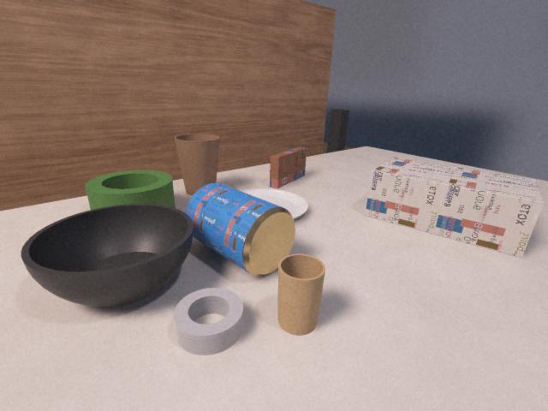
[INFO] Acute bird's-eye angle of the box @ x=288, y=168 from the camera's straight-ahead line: 32 deg
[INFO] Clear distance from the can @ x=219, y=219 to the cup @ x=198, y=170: 13.7 centimetres
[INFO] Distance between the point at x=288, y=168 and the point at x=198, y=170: 17.8 centimetres
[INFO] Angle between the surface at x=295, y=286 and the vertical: 1 deg
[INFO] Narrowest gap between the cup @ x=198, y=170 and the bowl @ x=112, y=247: 16.5 centimetres
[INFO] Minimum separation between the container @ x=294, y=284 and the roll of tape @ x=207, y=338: 2.9 centimetres
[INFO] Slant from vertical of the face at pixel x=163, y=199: 0 deg
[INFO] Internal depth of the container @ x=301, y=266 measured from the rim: 5.0 centimetres
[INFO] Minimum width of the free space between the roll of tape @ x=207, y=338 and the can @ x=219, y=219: 3.2 centimetres
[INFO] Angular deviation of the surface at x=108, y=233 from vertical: 28 deg
